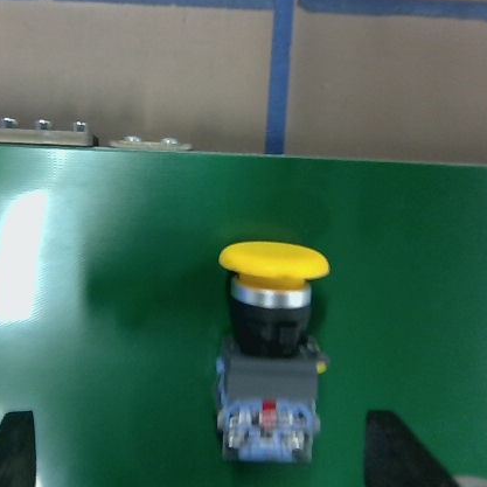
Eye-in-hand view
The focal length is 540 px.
Query: Break down the path from the hand to the yellow button into its three gripper-frame parts.
Result: 2.8 cm right, 3.7 cm up, 5.3 cm forward
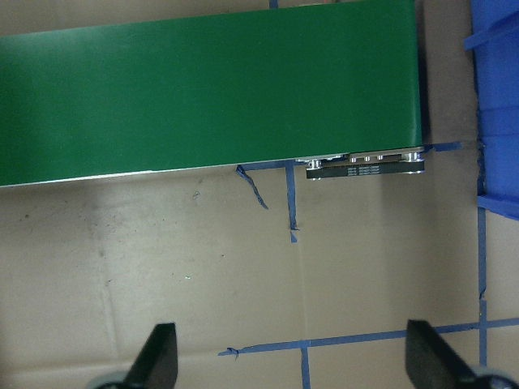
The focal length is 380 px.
Query: Break down the path from the hand to the blue bin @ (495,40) into its three gripper-frame parts.
Result: 24.3 cm right, 19.7 cm up, 27.4 cm forward
